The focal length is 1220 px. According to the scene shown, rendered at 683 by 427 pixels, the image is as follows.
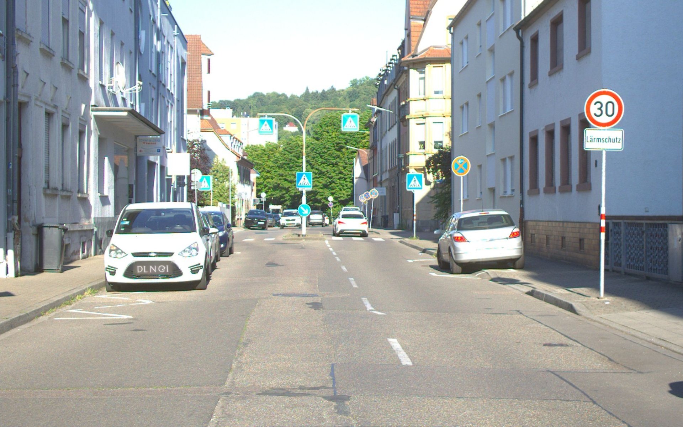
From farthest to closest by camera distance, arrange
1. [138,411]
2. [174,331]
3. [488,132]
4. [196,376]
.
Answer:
[488,132] → [174,331] → [196,376] → [138,411]

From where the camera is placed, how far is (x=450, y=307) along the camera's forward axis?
60.6 ft

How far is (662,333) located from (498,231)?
13.1 metres

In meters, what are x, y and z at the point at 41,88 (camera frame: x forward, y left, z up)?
(26.21, 6.40, 2.59)

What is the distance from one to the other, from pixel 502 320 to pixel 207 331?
14.5 feet

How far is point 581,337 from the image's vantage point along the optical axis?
48.5ft

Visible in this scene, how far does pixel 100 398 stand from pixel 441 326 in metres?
6.66

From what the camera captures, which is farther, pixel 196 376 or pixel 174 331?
pixel 174 331

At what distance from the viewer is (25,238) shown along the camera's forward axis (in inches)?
961

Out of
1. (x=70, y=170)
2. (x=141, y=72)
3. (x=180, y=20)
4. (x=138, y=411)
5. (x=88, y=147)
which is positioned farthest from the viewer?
(x=180, y=20)

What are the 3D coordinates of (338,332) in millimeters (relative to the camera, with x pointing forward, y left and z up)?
(14430, 3, -1451)

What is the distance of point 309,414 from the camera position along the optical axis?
28.2 ft

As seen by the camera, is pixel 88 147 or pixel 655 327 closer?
pixel 655 327

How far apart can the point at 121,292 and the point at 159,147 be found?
2221 centimetres

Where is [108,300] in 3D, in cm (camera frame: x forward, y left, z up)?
(1996, 378, -148)

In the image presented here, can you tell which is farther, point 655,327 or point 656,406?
point 655,327

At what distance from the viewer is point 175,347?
1287 cm

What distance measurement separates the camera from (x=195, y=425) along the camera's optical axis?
320 inches

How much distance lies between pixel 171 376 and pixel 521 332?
584 cm

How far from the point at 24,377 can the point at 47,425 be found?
2.79 metres

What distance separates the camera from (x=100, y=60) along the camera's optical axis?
3400cm

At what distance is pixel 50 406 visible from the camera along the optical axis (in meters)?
9.07

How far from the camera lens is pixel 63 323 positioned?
1598 centimetres
